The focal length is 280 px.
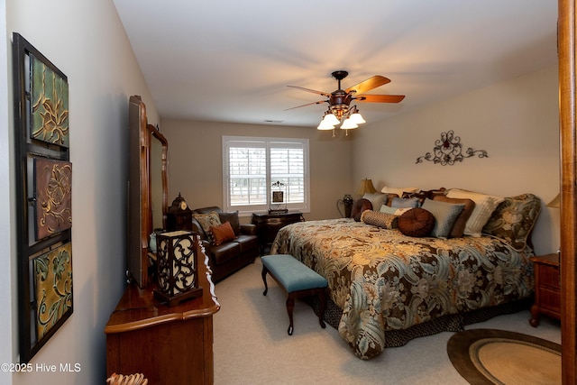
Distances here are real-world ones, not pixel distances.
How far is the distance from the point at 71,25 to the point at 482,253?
3.40 metres

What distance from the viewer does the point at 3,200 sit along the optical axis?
2.19 feet

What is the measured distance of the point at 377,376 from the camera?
6.73 feet

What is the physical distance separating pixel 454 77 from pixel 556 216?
182 centimetres

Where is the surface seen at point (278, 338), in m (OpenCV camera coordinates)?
(-0.09, 1.33, 2.57)

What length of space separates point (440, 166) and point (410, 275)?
2.48 m

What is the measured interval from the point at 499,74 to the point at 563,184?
332 centimetres

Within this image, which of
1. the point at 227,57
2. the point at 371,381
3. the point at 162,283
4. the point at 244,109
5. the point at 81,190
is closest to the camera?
the point at 81,190

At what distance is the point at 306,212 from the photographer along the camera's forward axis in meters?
6.09

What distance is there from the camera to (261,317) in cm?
295

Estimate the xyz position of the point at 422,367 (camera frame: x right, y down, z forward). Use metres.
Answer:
(1.01, 1.33, 2.14)

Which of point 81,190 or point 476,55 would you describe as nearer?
point 81,190

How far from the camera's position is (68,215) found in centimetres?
96

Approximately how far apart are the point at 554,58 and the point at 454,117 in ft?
4.24

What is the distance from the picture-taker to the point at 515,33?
88.4 inches

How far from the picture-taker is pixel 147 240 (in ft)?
5.09

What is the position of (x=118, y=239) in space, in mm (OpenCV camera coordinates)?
(-1026, 283, 1703)

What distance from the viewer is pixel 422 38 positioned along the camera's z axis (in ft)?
7.42

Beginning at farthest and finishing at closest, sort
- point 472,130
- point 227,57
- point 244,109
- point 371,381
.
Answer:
point 244,109
point 472,130
point 227,57
point 371,381

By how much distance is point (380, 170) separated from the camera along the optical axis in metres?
5.51

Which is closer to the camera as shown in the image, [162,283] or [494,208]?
[162,283]

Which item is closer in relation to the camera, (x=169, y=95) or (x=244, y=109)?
(x=169, y=95)

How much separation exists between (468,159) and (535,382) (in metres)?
2.67
